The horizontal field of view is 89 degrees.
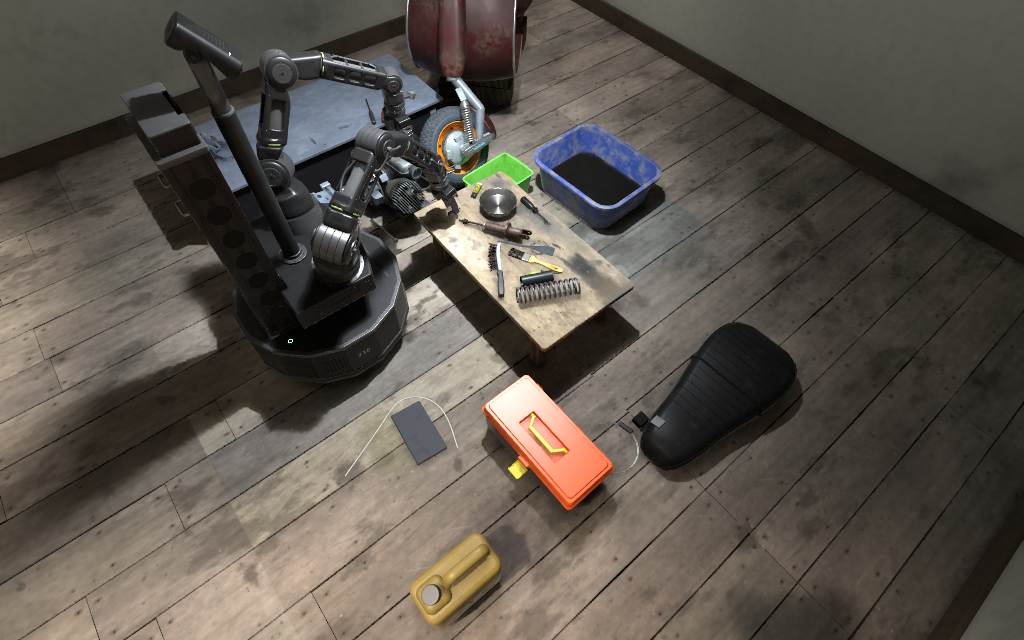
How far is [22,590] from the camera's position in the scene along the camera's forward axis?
1539 millimetres

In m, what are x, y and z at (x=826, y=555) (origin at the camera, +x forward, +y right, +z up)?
(1.638, 0.985, -0.737)

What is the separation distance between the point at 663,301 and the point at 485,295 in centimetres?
74.0

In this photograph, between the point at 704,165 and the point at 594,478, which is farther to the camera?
the point at 704,165

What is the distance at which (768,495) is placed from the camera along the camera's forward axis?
1738 millimetres

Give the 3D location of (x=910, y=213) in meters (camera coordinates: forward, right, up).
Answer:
(2.494, 1.899, 0.508)

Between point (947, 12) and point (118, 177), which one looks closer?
point (947, 12)

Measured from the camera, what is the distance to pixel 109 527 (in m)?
1.641

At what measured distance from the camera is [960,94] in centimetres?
220.3

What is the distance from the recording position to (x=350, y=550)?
161.8cm

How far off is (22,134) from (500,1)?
89.93 inches

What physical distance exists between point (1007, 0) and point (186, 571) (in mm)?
3453

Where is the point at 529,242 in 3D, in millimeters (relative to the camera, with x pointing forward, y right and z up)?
(2021, 68, 299)

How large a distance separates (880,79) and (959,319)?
1140mm

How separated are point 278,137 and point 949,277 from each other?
273.1 centimetres

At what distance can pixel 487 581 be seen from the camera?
1.400 m

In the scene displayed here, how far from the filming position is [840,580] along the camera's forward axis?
1.599 m

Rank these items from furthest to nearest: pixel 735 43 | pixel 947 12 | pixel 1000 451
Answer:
pixel 735 43 > pixel 947 12 > pixel 1000 451

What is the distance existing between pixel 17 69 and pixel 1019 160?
4.262 metres

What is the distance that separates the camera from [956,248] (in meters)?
2.375

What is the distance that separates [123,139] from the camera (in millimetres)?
2676

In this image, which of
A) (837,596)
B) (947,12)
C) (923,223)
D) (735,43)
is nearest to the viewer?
(837,596)

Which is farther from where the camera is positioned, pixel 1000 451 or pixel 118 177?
pixel 118 177
